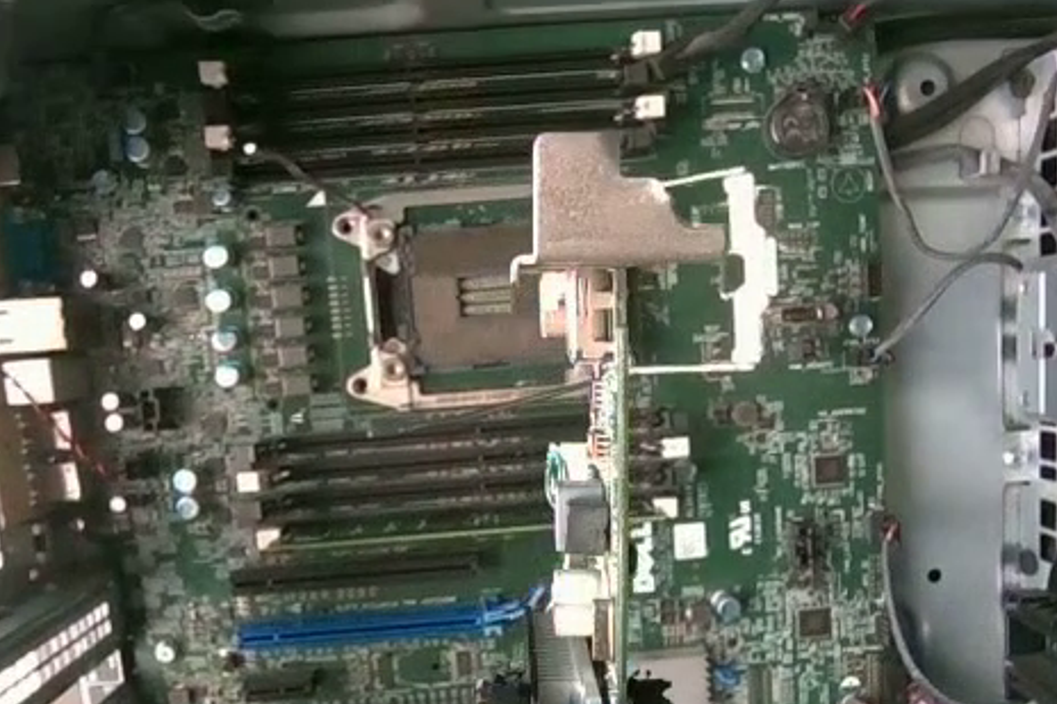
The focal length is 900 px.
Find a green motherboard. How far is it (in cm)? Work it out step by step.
Pixel: (317, 511)
Edges: (97, 444), (877, 397)
Span in the image = √((877 − 97)² + (444 − 397)²) = 781 px
Real span ≈ 28.2 cm
Distance from the camera = focal length × real span ÷ span in the image = 900 × 28.2 ÷ 781 = 32.5 cm
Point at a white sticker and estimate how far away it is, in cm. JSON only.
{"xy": [689, 538], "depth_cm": 33.2}
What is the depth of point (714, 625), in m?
0.337
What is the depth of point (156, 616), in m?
0.331
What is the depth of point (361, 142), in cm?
30.9
